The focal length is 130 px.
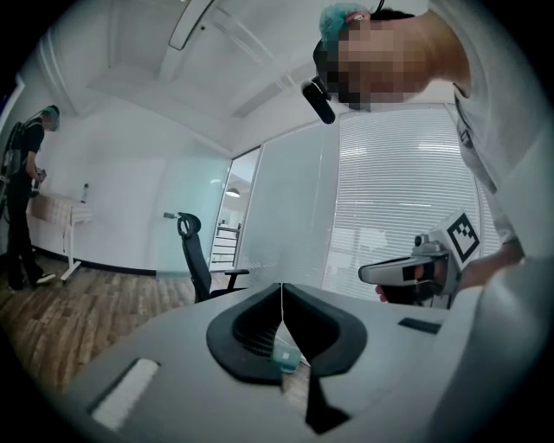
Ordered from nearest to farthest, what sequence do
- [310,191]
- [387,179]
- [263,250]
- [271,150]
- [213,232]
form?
[387,179] → [310,191] → [263,250] → [271,150] → [213,232]

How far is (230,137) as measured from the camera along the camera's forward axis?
2395 mm

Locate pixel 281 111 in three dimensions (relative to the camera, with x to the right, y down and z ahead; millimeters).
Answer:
(46, -1719, 1687)

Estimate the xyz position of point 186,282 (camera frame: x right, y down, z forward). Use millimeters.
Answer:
(-1490, 993, 1749)

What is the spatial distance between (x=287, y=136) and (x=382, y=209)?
4.579ft

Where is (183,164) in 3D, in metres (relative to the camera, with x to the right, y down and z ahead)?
(-1.563, -0.933, 1.788)

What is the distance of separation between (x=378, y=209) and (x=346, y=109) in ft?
3.623

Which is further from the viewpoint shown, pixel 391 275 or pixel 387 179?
pixel 387 179

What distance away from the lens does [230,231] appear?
282.2cm

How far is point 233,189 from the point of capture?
273.1 centimetres

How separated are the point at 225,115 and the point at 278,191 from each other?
7.792ft

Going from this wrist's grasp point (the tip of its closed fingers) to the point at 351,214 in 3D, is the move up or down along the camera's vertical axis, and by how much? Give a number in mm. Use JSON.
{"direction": "up", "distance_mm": 107}

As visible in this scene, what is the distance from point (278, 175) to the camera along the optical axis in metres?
1.480

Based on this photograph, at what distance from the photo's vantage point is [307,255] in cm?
106.7

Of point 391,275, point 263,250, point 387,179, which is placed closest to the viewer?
point 391,275

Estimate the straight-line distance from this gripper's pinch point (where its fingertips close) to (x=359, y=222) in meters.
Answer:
0.944

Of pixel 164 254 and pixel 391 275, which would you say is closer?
pixel 391 275

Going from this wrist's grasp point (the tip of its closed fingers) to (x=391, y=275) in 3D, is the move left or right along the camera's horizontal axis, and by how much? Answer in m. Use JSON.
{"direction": "right", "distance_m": 0.147}

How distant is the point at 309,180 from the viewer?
119.7 cm

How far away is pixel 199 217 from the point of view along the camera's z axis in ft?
6.886

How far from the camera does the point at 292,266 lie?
1.142 meters

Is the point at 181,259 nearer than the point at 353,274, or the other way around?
the point at 353,274

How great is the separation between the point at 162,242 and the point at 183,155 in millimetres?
1466

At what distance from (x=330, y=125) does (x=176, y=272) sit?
119.09 inches

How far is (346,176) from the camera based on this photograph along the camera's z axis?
97.4cm

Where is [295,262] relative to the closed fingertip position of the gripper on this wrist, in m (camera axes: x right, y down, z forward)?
(0.141, 0.314, 1.015)

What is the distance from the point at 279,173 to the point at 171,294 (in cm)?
210.6
